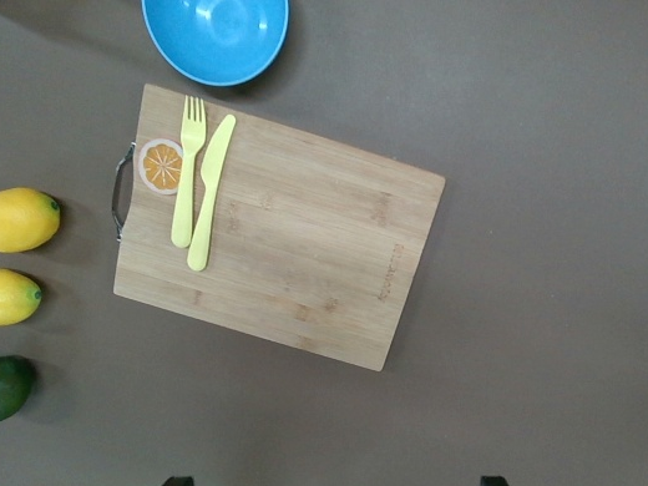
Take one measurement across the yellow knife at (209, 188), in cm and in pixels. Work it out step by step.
True size ≈ 16.7 cm
Opposite edges: (193, 269), (223, 118)
Size in the image = √((223 - 193)² + (269 - 118)²) = 154 px
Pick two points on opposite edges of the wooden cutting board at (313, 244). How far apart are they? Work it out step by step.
True size ≈ 32.5 cm
Opposite edges: (132, 188), (413, 276)
Size in the image = √((413 - 132)² + (276 - 188)²) = 294 px
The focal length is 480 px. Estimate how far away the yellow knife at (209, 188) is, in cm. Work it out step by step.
Distance = focal length · true size / size in the image = 480 · 16.7 / 154 = 52.1 cm
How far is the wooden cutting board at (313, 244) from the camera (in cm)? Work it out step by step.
Distance = focal length · true size / size in the image = 480 · 32.5 / 294 = 53.1 cm
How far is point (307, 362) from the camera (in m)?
0.595
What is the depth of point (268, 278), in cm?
55.5
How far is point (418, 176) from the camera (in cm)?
51.9
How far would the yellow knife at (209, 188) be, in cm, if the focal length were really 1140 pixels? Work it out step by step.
Distance = focal length · true size / size in the image = 1140 · 16.7 / 154 = 123.6 cm
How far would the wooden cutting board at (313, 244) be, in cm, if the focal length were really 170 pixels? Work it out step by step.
Distance = focal length · true size / size in the image = 170 · 32.5 / 294 = 18.8 cm
